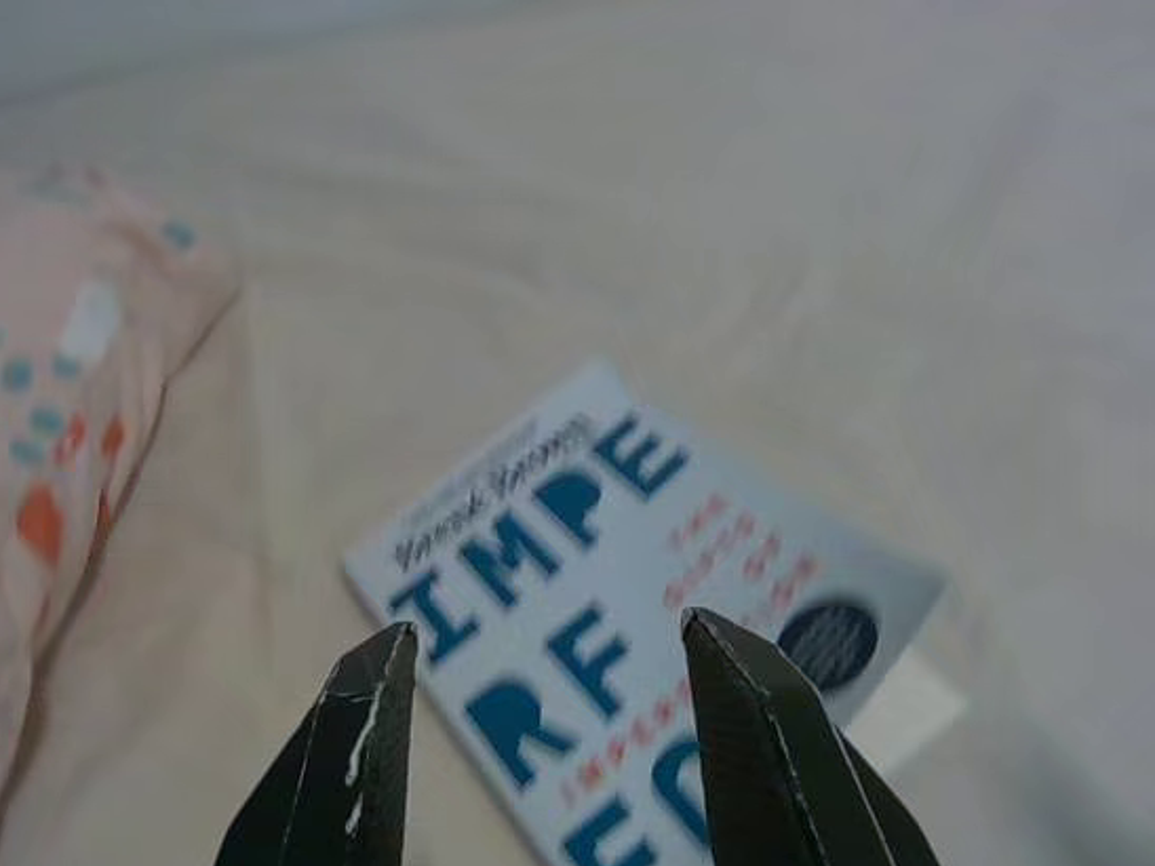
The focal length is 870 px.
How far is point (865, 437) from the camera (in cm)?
37.1
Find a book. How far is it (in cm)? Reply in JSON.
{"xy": [544, 569], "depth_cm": 31.8}
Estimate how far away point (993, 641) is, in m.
0.295
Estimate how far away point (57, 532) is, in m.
0.325
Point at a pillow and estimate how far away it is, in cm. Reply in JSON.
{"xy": [1, 321], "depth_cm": 35.1}
